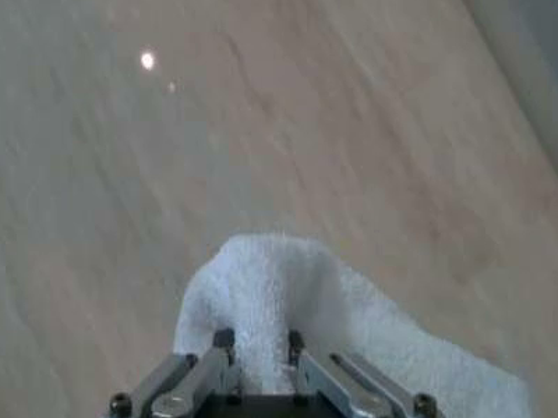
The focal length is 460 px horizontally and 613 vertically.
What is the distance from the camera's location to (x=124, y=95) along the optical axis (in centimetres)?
28.7

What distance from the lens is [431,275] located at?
293mm

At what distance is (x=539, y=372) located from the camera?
0.969 ft

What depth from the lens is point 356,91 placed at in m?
0.291

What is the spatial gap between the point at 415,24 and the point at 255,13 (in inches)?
3.92

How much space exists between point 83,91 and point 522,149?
27.8 centimetres

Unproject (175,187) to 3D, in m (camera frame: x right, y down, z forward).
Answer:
(-0.068, -0.011, 0.289)

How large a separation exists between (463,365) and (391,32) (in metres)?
0.154

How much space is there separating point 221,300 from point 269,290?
0.94 inches

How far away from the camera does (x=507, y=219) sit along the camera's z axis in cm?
29.3

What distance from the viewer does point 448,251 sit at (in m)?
0.293

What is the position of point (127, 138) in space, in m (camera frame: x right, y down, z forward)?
(-0.099, -0.035, 0.288)

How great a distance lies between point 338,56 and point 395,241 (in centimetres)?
9.4

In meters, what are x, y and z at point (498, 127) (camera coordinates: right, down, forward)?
(0.134, -0.038, 0.291)

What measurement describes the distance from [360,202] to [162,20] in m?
0.155

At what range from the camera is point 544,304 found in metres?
0.293

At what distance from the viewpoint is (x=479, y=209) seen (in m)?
0.293

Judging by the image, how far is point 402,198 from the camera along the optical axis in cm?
29.2
